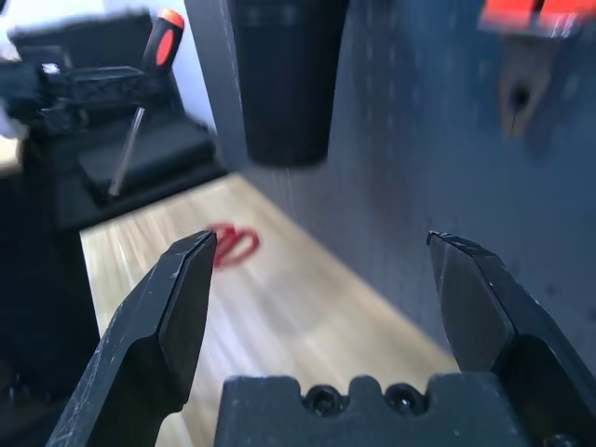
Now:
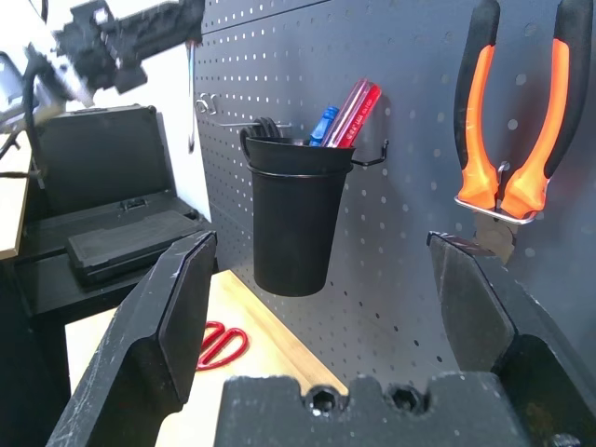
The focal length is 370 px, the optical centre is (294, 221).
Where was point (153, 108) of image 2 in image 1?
[148, 12]
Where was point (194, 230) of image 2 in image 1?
[202, 142]
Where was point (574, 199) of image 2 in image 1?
out of view
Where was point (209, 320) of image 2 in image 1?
[218, 223]
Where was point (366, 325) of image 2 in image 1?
[376, 210]
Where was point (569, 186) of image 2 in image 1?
out of view
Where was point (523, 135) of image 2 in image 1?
out of view
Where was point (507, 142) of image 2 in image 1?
out of view
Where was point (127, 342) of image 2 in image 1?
on the gripper
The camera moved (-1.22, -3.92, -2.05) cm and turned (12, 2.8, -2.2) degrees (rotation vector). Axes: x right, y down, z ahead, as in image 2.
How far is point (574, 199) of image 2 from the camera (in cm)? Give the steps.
Same point in image 1: out of view, so can't triangulate
Depth by eye: about 19.1 cm
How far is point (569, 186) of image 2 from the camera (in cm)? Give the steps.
Same point in image 1: out of view, so can't triangulate
Depth by eye: about 19.2 cm
